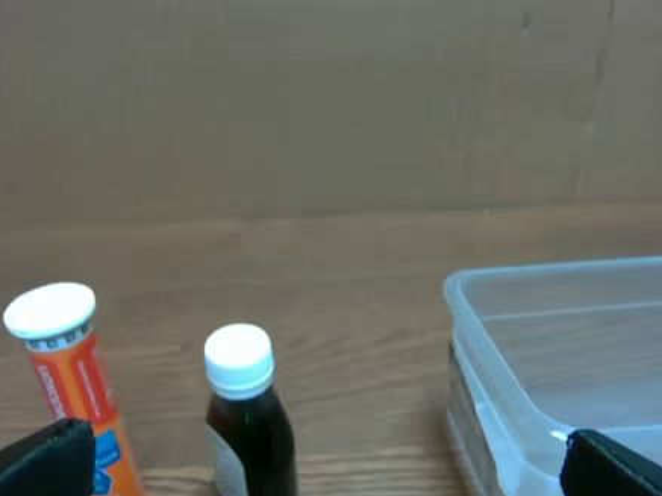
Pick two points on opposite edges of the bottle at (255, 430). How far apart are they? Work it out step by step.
Actual size: about 3.7 cm
Opposite edges: (211, 437), (289, 426)
Apparent size = sqrt((289 - 211)^2 + (437 - 426)^2) = 79 px
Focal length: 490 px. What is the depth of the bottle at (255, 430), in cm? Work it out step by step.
Distance = focal length * actual size / apparent size = 490 * 3.7 / 79 = 22.9 cm
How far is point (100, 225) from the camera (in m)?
0.598
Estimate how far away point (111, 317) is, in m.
0.428
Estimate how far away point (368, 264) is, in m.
0.504
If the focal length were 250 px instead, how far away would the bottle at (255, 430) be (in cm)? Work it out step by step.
Distance = focal length * actual size / apparent size = 250 * 3.7 / 79 = 11.7 cm
